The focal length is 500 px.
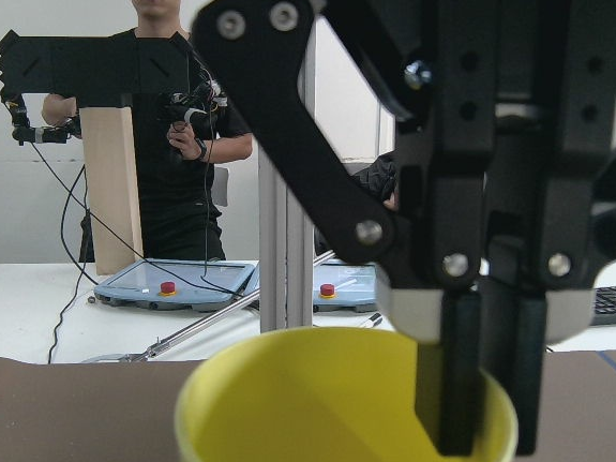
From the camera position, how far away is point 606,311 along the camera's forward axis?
3.223 feet

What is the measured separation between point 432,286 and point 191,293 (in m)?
0.938

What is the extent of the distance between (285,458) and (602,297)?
109.0 cm

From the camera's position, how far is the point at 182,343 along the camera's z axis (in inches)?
34.10

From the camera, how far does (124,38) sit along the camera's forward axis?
106.7cm

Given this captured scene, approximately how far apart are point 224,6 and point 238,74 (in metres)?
0.015

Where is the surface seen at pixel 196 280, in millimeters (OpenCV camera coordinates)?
(-243, 107, 1081)

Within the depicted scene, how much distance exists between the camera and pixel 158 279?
1.088 m

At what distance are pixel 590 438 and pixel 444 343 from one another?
46.6 cm

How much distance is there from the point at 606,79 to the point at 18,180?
8.826 ft

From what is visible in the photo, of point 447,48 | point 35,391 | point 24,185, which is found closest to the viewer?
point 447,48

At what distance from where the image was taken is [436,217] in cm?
11.7

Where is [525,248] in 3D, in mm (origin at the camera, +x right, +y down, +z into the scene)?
(54, 4, 126)

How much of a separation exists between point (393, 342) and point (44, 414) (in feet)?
1.619

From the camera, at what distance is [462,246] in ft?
0.389

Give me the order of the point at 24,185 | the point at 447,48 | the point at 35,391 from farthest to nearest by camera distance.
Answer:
the point at 24,185 → the point at 35,391 → the point at 447,48

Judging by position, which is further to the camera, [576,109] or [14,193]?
[14,193]

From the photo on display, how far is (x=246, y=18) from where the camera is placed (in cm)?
11.1

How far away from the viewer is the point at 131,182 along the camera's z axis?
3.848 ft

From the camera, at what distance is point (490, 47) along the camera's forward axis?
111 mm

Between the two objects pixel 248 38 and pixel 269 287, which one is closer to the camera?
pixel 248 38

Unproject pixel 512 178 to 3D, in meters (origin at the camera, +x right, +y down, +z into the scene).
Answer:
(0.053, -0.014, 0.131)

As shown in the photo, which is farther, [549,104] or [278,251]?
[278,251]
